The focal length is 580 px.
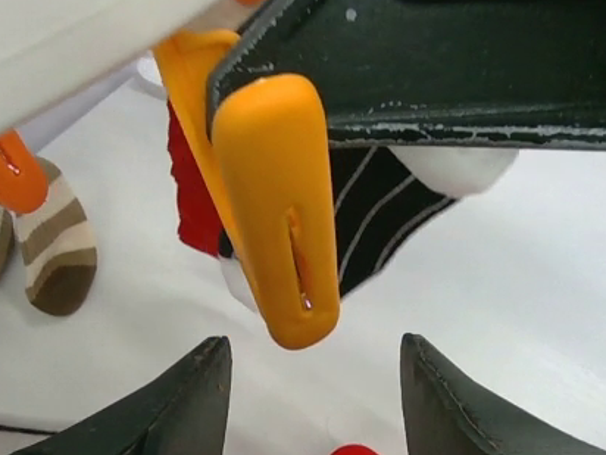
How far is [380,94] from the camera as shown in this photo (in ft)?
0.346

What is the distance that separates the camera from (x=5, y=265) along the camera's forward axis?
1.785ft

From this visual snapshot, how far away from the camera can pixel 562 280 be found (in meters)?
0.501

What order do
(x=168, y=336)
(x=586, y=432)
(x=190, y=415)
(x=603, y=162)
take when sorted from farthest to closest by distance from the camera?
(x=603, y=162)
(x=168, y=336)
(x=586, y=432)
(x=190, y=415)

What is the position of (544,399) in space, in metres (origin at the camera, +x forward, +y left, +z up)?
(0.442, -0.188, -0.134)

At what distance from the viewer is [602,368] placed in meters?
0.454

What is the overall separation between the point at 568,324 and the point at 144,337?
1.176 feet

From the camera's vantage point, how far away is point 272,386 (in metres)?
0.462

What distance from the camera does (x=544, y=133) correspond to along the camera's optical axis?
0.351 feet

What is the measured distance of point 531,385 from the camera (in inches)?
17.70

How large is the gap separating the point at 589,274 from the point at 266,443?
312 mm

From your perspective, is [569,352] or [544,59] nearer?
[544,59]

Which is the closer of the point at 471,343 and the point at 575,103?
the point at 575,103

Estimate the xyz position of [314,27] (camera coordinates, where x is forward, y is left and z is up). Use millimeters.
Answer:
(100, -2, 33)

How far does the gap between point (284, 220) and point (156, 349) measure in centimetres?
42.2

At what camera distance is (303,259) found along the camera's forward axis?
0.343 feet

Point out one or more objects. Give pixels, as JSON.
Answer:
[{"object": "dark red sock", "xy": [186, 193]}, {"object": "black striped sock", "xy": [383, 209]}, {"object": "brown striped sock", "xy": [53, 237]}]

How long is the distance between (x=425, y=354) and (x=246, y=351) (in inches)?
14.62
